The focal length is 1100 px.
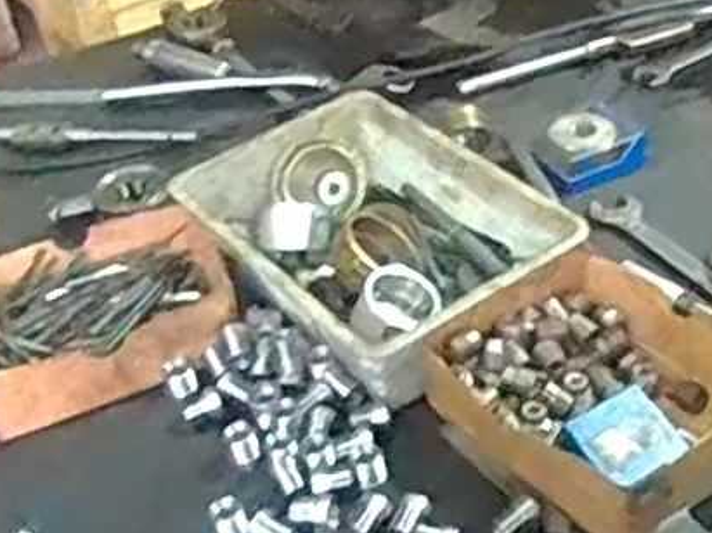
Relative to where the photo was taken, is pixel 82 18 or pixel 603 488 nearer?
pixel 603 488

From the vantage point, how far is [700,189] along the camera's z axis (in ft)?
2.781

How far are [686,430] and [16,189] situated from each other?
580mm

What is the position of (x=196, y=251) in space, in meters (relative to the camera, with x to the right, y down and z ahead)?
(-0.113, -0.011, 0.784)

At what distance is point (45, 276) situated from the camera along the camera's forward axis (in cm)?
75.4

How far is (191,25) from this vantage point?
107.9cm

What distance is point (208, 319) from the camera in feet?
2.295

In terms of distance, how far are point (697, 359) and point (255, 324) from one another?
0.278m

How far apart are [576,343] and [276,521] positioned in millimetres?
206

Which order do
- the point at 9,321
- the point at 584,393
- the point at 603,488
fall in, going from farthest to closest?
the point at 9,321 > the point at 584,393 > the point at 603,488

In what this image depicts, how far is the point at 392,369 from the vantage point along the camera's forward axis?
654 millimetres

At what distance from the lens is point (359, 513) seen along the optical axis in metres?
0.590

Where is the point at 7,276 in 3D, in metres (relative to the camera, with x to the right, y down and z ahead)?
(-0.239, 0.006, 0.762)

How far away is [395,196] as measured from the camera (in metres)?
0.811

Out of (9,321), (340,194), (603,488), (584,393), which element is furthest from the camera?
(340,194)

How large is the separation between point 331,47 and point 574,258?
506 millimetres

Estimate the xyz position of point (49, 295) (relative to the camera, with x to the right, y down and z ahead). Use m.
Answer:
(-0.207, 0.019, 0.747)

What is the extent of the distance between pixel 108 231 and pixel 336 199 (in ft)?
0.549

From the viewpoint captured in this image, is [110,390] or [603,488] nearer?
[603,488]

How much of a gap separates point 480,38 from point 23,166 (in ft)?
1.493

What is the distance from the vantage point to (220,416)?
66.7cm

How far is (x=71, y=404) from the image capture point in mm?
685

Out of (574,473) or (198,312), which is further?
(198,312)
